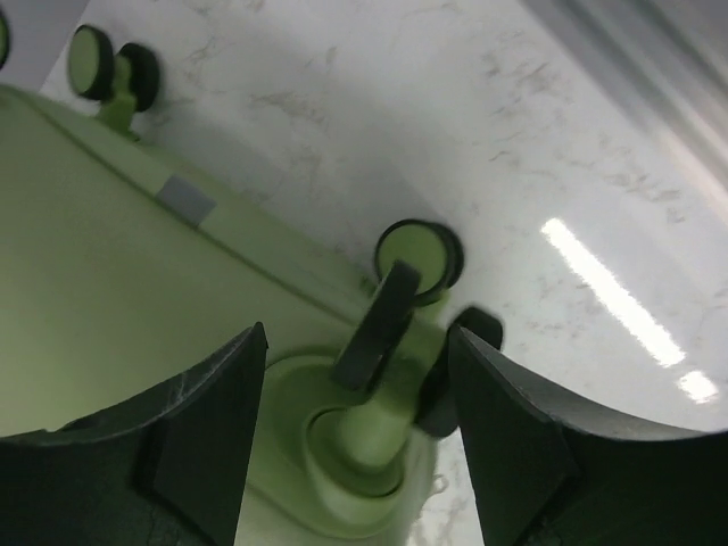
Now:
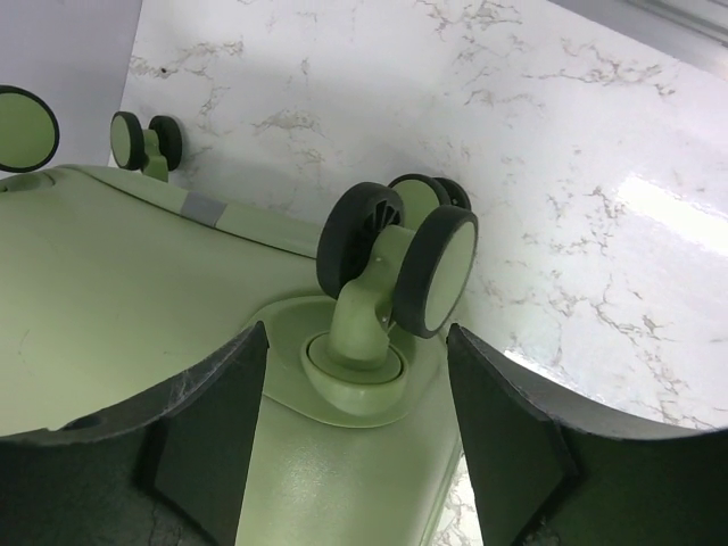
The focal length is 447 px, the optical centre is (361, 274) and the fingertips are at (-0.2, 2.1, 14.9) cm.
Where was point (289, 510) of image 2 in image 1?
out of view
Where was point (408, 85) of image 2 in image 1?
[436, 120]
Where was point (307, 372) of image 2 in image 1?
[304, 456]
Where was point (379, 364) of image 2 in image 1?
[379, 471]
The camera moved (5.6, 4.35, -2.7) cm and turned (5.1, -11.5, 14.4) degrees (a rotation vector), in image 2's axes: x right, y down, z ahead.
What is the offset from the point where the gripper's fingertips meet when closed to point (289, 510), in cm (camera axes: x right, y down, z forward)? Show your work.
In image 1: out of view, so can't triangulate
Estimated depth ≈ 17.2 cm
Right of the camera = (x - centre x) * depth / focal length = (289 - 361) * 17.2 / 447 = -2.8 cm
Down from the camera = (y - centre y) * depth / focal length = (510 - 274) * 17.2 / 447 = 9.1 cm
Offset = (right, down, depth) - fingertips = (-2.8, 9.1, 17.2) - (-0.2, 2.1, 14.9) = (-2.6, 7.0, 2.3) cm
Would closing now pinch that exact spot? no
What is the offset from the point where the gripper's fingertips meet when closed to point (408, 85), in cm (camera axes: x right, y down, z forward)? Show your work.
In image 1: (436, 120)
Lens distortion: small
With the camera's turn undone = (436, 120) rotated by (-5.1, 11.5, -14.4) degrees = (491, 132)
Shift in x = 491 - 408 = 83 px
Pixels from centre = 491 - 361 = 130 px
Depth = (focal length * move right - pixels from centre * move ahead) / shift = (447 * 5.6 - 130 * (-2.7)) / 83 = (2503.2 - (-351)) / 83 = 2854.2 / 83 = 34.4 cm
Right of the camera = (x - centre x) * depth / focal length = (408 - 361) * 34.4 / 447 = 3.6 cm
Down from the camera = (y - centre y) * depth / focal length = (85 - 274) * 34.4 / 447 = -14.5 cm
Offset = (right, down, depth) - fingertips = (3.6, -14.5, 34.4) - (-0.2, 2.1, 14.9) = (3.8, -16.6, 19.5) cm
Would closing now pinch that exact spot? no
